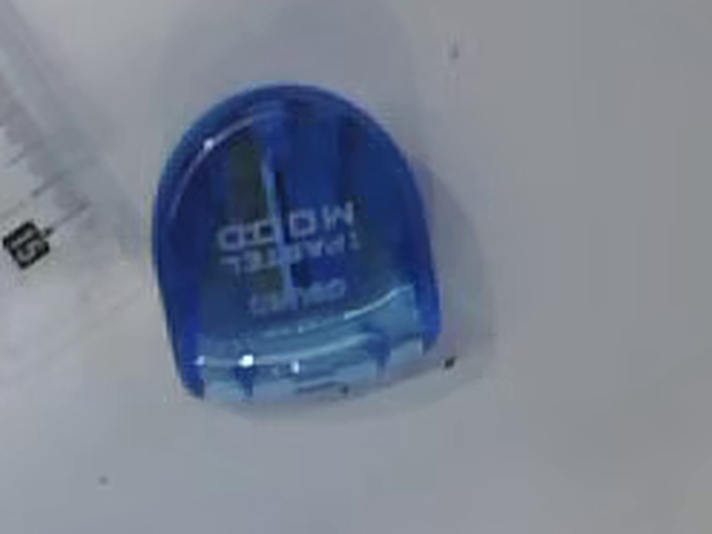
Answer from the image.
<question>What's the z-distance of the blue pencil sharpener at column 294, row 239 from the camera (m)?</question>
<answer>0.180 m</answer>
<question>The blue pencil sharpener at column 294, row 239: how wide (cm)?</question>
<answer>3.5 cm</answer>
